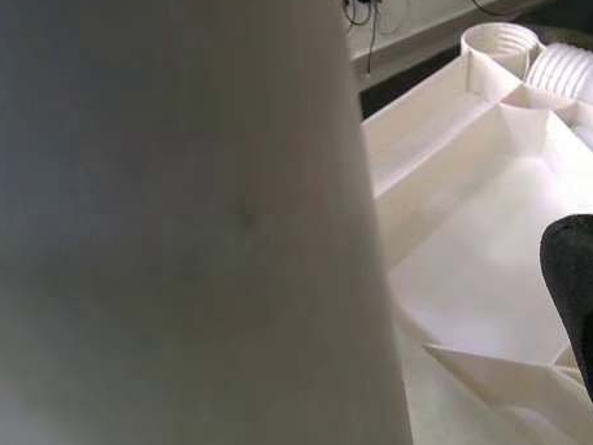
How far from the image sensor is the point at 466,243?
236mm

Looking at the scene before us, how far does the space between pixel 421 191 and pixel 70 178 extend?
222 mm

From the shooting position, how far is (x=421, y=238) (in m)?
0.243

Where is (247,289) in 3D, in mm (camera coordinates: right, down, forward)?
(-6, 8, 61)

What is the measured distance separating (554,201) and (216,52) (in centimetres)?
24.0

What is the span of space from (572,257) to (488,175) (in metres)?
0.195

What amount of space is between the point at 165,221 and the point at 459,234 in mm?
207

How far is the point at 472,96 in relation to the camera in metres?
0.306

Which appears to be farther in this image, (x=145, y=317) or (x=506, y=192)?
(x=506, y=192)

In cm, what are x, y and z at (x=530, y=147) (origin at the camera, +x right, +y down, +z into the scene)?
(12.4, -4.0, 26.8)

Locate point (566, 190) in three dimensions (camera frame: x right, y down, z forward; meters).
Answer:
(0.136, -0.016, 0.254)

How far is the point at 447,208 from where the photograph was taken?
0.255 m

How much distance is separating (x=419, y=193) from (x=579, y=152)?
78 millimetres

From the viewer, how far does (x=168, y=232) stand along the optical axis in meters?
0.055

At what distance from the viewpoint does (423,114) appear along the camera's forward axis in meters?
0.293

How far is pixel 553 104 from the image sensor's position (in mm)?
266

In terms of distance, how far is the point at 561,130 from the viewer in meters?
0.250

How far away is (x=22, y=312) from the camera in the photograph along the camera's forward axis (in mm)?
54

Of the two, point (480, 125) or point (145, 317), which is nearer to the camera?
point (145, 317)

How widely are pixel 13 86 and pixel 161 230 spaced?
19 mm
